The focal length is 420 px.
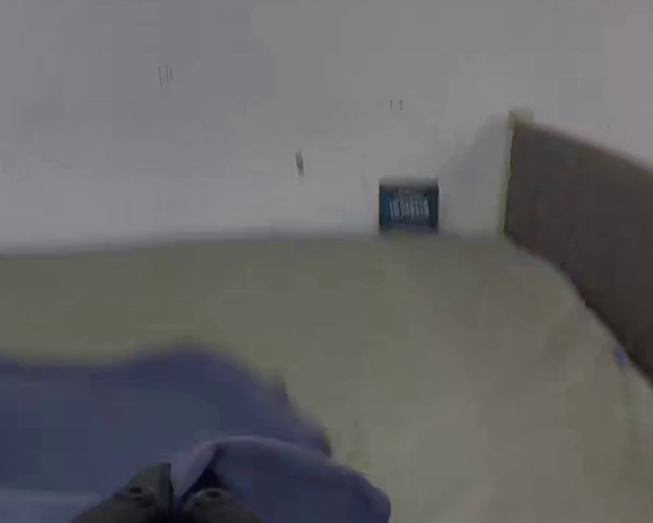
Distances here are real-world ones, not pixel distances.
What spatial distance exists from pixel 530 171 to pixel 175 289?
0.905 m

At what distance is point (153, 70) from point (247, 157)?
35.3 cm

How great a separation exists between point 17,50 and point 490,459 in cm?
145.2

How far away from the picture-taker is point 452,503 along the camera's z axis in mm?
392

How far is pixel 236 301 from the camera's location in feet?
2.501

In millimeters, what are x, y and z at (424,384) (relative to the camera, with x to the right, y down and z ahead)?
(143, 164, 562)

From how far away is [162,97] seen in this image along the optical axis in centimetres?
101.9

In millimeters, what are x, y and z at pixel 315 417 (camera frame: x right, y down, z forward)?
(-6, 192, 499)

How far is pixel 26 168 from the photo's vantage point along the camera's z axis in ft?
3.426

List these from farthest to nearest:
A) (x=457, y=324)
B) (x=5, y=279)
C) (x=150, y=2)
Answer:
(x=150, y=2)
(x=5, y=279)
(x=457, y=324)

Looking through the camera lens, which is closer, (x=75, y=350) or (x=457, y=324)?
(x=75, y=350)

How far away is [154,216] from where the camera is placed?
3.787 feet

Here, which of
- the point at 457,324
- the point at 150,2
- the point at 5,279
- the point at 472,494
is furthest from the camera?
the point at 150,2

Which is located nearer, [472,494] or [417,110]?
[472,494]

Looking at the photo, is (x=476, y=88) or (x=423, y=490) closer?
(x=423, y=490)

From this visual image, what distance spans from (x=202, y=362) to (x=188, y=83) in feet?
2.591

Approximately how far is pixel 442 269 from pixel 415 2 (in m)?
0.683

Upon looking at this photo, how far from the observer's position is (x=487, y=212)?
4.025ft

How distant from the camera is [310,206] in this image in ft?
3.896

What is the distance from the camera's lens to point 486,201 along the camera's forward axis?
1.212 meters

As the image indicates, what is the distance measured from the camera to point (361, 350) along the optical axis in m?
0.632

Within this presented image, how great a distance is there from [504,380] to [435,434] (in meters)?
0.149

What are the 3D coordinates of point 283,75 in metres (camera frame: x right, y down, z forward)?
(-0.086, -0.486, 1.032)
